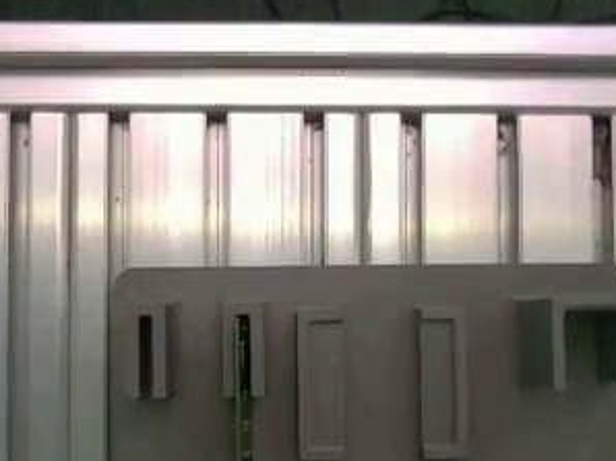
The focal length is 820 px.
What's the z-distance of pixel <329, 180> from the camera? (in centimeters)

33.8

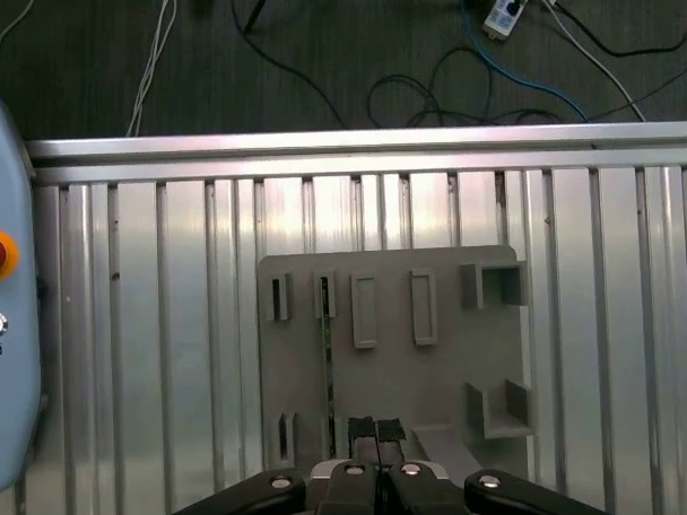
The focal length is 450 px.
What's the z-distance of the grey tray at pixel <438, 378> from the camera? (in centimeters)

35.2

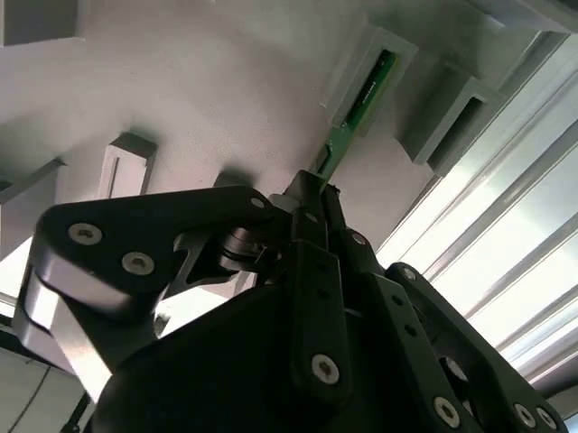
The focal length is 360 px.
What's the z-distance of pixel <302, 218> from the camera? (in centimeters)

11.9

